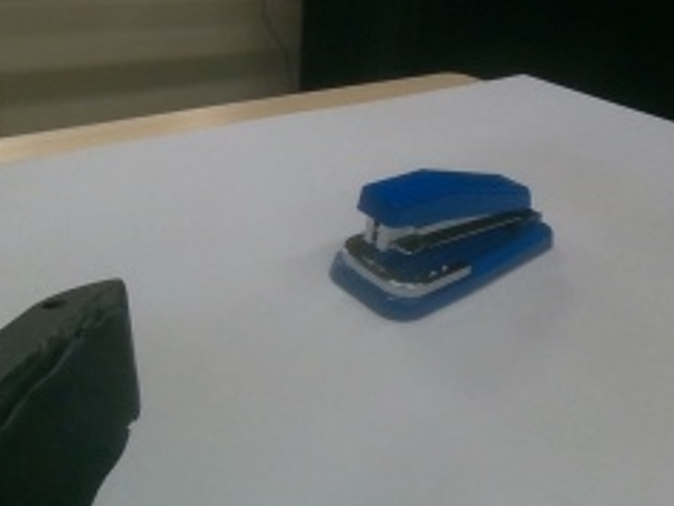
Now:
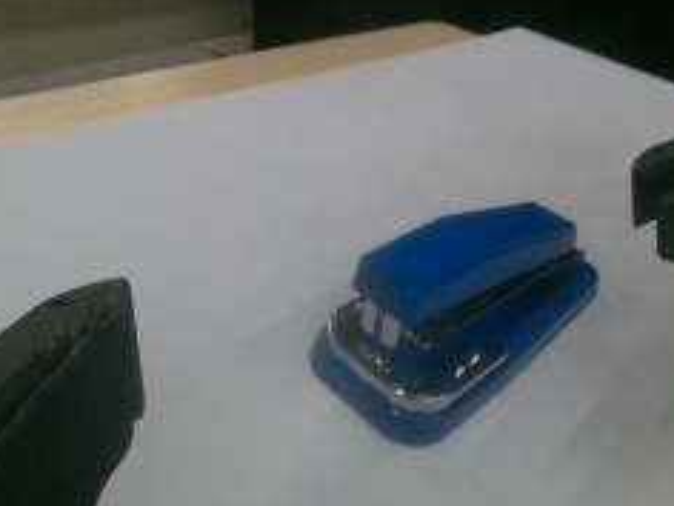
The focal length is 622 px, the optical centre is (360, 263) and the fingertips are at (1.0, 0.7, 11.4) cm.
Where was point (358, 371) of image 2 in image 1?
[362, 273]
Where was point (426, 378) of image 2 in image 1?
[410, 276]
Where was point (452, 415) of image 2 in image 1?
[430, 302]
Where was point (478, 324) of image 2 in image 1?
[450, 247]
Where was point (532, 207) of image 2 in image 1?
[498, 176]
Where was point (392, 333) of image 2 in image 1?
[384, 240]
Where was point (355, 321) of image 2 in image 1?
[361, 243]
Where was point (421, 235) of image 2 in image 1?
[406, 178]
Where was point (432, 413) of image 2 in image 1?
[413, 297]
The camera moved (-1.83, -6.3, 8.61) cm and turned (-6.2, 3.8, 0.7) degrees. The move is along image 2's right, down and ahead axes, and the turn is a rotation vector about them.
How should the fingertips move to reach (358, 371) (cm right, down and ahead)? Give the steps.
Same point in image 1: (362, 273)
Lens distortion: small
Corrected for the turn = (362, 273) rotated by (6.2, -3.8, -0.7) degrees = (320, 206)
Disparity in y = 206 - 371 = -165 px
Pixels from centre = 206 - 263 = -57 px
Depth = (focal length * move down - pixels from centre * move ahead) / disparity = (622 * (-6.3) - (-57) * 8.61) / (-165) = (-3918.6 - (-490.77)) / (-165) = -3427.83 / (-165) = 20.8 cm
Right of the camera = (x - centre x) * depth / focal length = (358 - 360) * 20.8 / 622 = -0.1 cm
Down from the camera = (y - centre y) * depth / focal length = (371 - 263) * 20.8 / 622 = 3.6 cm
Offset = (right, down, depth) - fingertips = (-0.1, 3.6, 20.8) - (1.0, 0.7, 11.4) = (-1.1, 2.9, 9.4) cm
Would the fingertips close on that exact spot? no
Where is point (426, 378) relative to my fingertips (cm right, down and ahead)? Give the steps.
Same point in image 1: (410, 276)
Lens distortion: small
Corrected for the turn = (410, 276) rotated by (6.2, -3.8, -0.7) degrees = (368, 208)
Disparity in y = 208 - 378 = -170 px
Pixels from centre = 208 - 263 = -55 px
Depth = (focal length * move down - pixels from centre * move ahead) / disparity = (622 * (-6.3) - (-55) * 8.61) / (-170) = (-3918.6 - (-473.55)) / (-170) = -3445.05 / (-170) = 20.3 cm
Right of the camera = (x - centre x) * depth / focal length = (426 - 360) * 20.3 / 622 = 2.2 cm
Down from the camera = (y - centre y) * depth / focal length = (378 - 263) * 20.3 / 622 = 3.8 cm
Offset = (right, down, depth) - fingertips = (2.2, 3.8, 20.3) - (1.0, 0.7, 11.4) = (1.2, 3.1, 8.9) cm
Would the fingertips close on that exact spot? no
